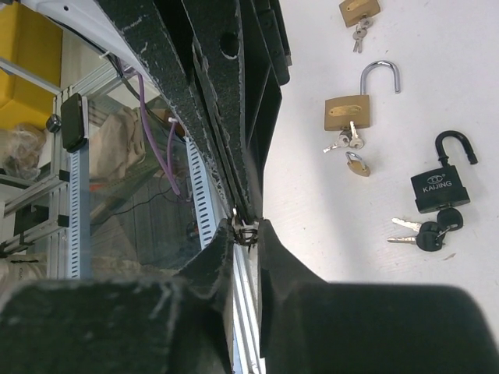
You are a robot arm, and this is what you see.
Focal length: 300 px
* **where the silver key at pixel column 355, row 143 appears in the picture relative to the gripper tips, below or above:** above
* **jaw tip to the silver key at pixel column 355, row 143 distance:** 35.7 cm
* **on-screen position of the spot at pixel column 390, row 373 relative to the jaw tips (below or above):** below
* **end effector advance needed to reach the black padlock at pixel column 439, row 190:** 15.5 cm
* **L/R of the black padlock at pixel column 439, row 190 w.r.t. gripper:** right
